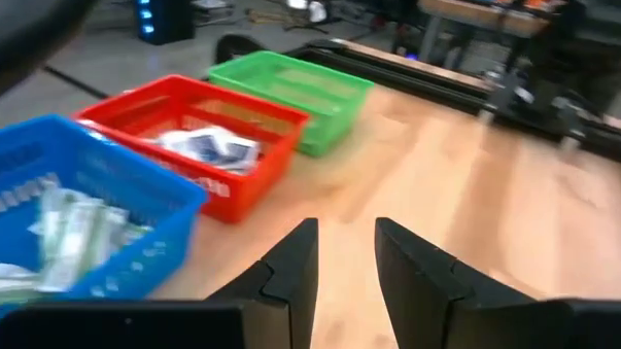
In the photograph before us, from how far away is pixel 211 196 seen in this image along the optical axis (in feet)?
0.79

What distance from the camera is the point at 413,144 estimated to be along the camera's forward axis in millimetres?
394

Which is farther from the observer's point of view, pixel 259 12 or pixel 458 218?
pixel 259 12

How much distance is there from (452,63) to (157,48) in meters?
2.61

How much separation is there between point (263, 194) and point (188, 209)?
0.10 m

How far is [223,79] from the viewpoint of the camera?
34.5 cm

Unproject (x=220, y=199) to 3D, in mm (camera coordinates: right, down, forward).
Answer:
(-64, 18, 240)

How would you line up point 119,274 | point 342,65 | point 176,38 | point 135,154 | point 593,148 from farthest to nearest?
point 176,38, point 342,65, point 593,148, point 135,154, point 119,274

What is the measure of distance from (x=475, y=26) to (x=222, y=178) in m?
1.67

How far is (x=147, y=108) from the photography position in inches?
12.27

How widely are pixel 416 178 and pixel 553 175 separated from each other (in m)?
0.17

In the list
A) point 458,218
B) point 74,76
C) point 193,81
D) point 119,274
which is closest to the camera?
point 119,274

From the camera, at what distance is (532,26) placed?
138.5 centimetres

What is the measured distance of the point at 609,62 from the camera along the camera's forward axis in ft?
1.25

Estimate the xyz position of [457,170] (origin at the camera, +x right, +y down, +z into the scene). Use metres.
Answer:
(0.160, -0.004, 0.357)

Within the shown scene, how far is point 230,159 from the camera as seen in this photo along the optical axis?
298 millimetres

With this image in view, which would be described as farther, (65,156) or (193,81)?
(193,81)

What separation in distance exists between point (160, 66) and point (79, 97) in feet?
2.47

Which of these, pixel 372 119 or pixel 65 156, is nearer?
pixel 65 156

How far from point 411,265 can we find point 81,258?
208mm

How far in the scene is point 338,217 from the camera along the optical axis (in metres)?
0.28

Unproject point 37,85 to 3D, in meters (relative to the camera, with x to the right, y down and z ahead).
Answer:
(-1.829, -0.594, 2.263)

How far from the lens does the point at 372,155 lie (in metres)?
0.36
